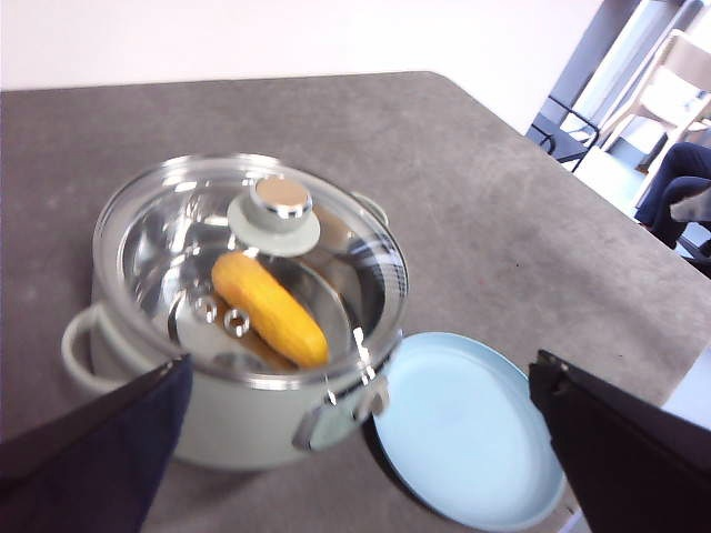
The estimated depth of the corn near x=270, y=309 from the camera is 43.5 cm.
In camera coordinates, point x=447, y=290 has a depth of 64.6 cm.
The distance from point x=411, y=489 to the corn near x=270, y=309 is 19.2 cm.
